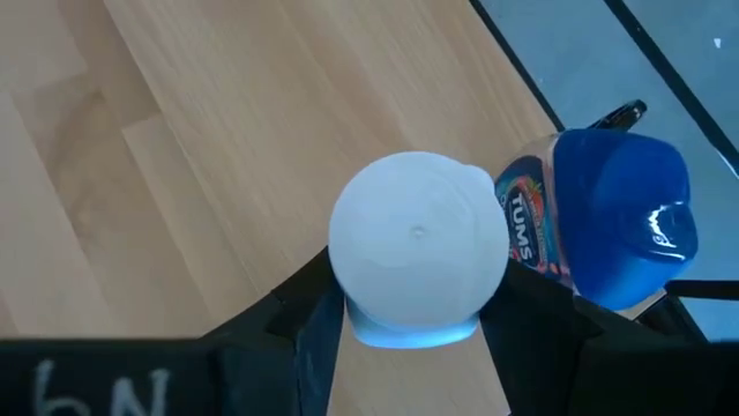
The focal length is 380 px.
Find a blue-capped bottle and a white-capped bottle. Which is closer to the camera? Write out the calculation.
Blue-capped bottle: at (602, 220), depth: about 12.2 cm
White-capped bottle: at (418, 245), depth: about 7.8 cm
Compare the depths: 7.8 < 12.2
Answer: white-capped bottle
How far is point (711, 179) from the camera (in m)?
1.194
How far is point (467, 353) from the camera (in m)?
0.197
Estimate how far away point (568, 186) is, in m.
0.131
